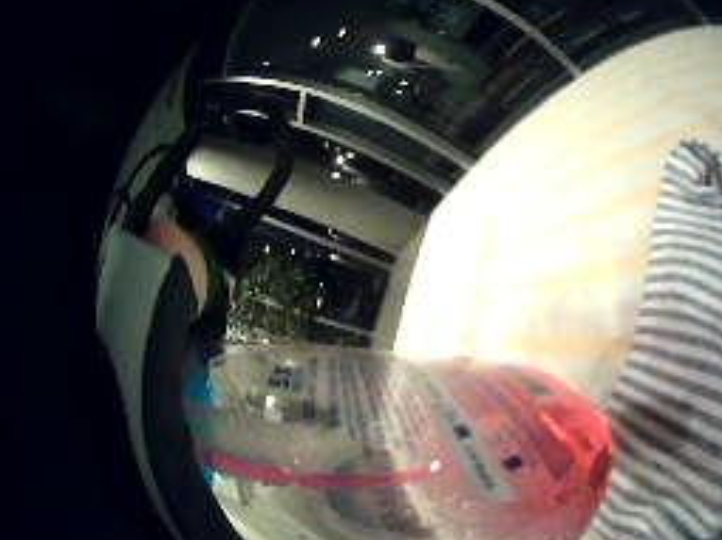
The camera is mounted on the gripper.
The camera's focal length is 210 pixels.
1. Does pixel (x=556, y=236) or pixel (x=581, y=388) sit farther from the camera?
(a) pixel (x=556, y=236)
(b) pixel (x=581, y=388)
(a)
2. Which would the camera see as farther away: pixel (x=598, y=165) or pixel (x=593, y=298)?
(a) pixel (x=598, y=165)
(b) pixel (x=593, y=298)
(a)
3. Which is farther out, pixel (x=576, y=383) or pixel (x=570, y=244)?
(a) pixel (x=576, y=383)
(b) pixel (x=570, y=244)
(b)
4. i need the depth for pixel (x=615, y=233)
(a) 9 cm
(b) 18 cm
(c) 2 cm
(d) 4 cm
(a)
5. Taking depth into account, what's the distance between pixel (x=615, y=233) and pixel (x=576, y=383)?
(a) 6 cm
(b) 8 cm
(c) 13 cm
(c)
